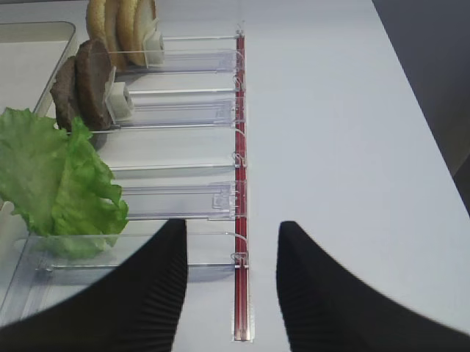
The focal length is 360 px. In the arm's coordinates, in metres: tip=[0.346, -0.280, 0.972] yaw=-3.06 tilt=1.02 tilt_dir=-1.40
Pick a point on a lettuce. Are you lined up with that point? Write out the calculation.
Lettuce: pixel (54, 183)
Where the gripper would land if lowered straight down: (270, 341)
Gap right in the image ≈ -0.173 m
Gap up in the image ≈ 0.118 m
Image right, in the arm's axes = (cos(yaw), sin(yaw)) = (cos(-3.06), sin(-3.06)) = (-0.997, -0.082)
Image up, in the arm's axes = (-sin(yaw), cos(yaw)) = (0.082, -0.997)
Move = gap right * image right + gap up * image up = -0.173 * (-0.997, -0.082) + 0.118 * (0.082, -0.997) = (0.182, -0.103) m
Goal = tip + move = (0.346, -0.280) + (0.182, -0.103) = (0.528, -0.383) m
Length of the move = sqrt(0.182^2 + (-0.103)^2) = 0.209 m
Lined up (within 0.02 m)? 0.209 >= 0.02, so no
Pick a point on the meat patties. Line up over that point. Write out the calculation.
Meat patties: pixel (84, 87)
Where the gripper would land if lowered straight down: (270, 341)
Gap right in the image ≈ -0.150 m
Gap up in the image ≈ 0.199 m
Image right, in the arm's axes = (cos(yaw), sin(yaw)) = (cos(-3.06), sin(-3.06)) = (-0.997, -0.082)
Image up, in the arm's axes = (-sin(yaw), cos(yaw)) = (0.082, -0.997)
Move = gap right * image right + gap up * image up = -0.150 * (-0.997, -0.082) + 0.199 * (0.082, -0.997) = (0.166, -0.186) m
Goal = tip + move = (0.346, -0.280) + (0.166, -0.186) = (0.512, -0.466) m
Length of the move = sqrt(0.166^2 + (-0.186)^2) = 0.249 m
Lined up already (within 0.02 m)? 0.249 >= 0.02, so no
